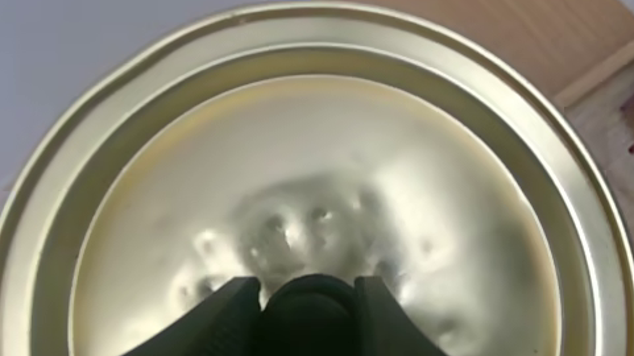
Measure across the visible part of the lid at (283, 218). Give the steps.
Real size ≈ 16.5 cm
Endpoints: (13, 189), (630, 256)
Apparent size = sqrt((630 - 13)^2 + (256 - 189)^2) = 621 px
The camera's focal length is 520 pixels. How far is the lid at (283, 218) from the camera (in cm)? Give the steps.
Distance from the camera = focal length * real size / apparent size = 520 * 16.5 / 621 = 13.8 cm
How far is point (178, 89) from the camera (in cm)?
14.6
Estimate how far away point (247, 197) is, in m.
0.15
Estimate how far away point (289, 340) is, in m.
0.11
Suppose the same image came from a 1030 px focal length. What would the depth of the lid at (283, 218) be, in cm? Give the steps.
Distance from the camera = focal length * real size / apparent size = 1030 * 16.5 / 621 = 27.4 cm
